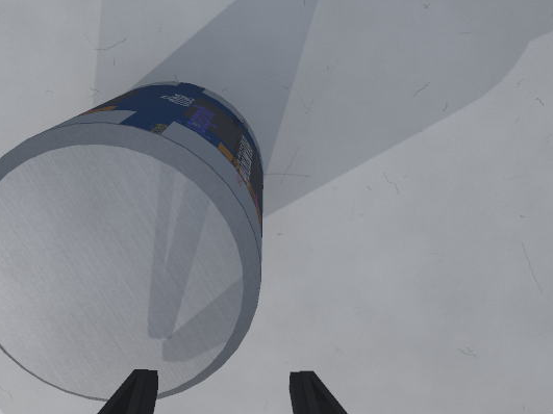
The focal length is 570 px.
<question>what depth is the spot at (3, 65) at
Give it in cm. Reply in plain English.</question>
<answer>Along the camera's viewing axis, the spot at (3, 65) is 22.2 cm out.</answer>
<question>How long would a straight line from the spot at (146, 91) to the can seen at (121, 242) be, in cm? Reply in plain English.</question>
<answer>The straight-line distance between the spot at (146, 91) and the can seen at (121, 242) is 7.7 cm.</answer>
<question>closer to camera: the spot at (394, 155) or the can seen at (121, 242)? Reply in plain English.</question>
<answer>Weighing the spot at (394, 155) against the can seen at (121, 242) for camera distance, the nearer is the can seen at (121, 242).</answer>
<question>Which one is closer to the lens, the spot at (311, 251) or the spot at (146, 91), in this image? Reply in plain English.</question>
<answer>Checking the spot at (311, 251) against the spot at (146, 91), the one with less depth is the spot at (146, 91).</answer>
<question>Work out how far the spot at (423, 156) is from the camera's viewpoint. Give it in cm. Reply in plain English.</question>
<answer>The spot at (423, 156) is at a depth of 23.7 cm.</answer>
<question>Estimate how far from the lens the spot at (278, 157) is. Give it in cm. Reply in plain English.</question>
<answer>The range from the camera to the spot at (278, 157) is 23.6 cm.</answer>
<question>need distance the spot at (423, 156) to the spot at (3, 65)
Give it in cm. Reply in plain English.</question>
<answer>A string stretched from the spot at (423, 156) to the spot at (3, 65) would measure 17.4 cm.</answer>
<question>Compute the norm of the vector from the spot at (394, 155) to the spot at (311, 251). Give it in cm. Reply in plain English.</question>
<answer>The segment joining the spot at (394, 155) and the spot at (311, 251) has a length of 5.3 cm.</answer>
